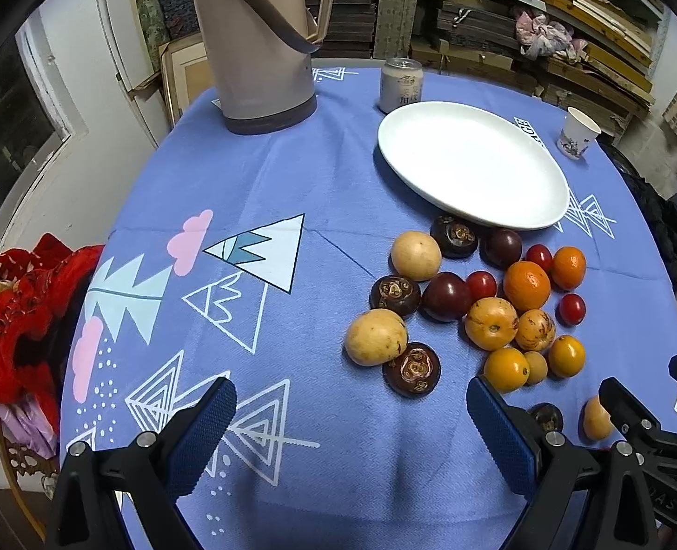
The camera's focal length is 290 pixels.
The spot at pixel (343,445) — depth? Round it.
About 19 cm
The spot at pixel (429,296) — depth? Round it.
About 22 cm
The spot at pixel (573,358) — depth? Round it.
About 18 cm
